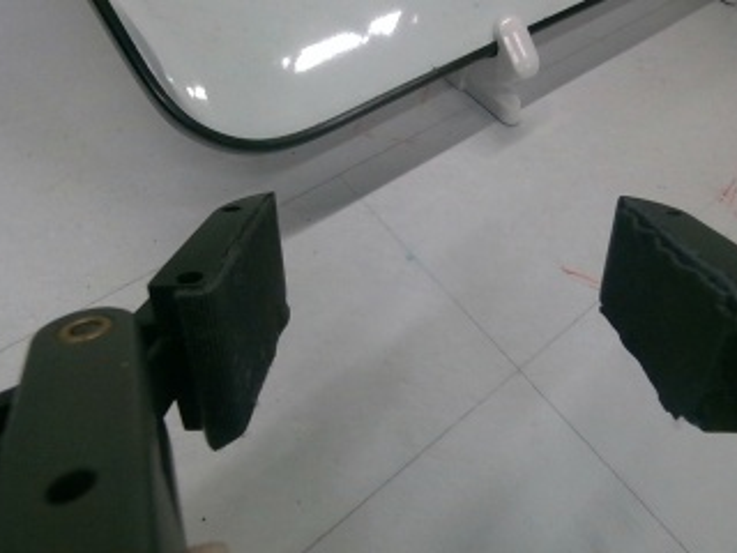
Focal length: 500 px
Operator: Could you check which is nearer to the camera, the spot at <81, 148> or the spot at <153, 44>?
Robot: the spot at <153, 44>
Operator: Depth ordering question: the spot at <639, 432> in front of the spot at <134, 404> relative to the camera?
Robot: no
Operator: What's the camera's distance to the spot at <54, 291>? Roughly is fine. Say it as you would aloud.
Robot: one hundred fifty-six millimetres
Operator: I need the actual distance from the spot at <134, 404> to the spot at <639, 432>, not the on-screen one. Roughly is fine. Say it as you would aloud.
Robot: one hundred thirty-one millimetres
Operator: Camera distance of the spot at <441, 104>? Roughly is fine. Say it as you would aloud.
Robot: two hundred three millimetres
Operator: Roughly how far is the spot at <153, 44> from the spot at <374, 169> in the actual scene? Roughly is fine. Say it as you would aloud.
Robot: eighty millimetres
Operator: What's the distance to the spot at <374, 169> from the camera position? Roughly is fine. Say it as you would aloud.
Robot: one hundred eighty-five millimetres
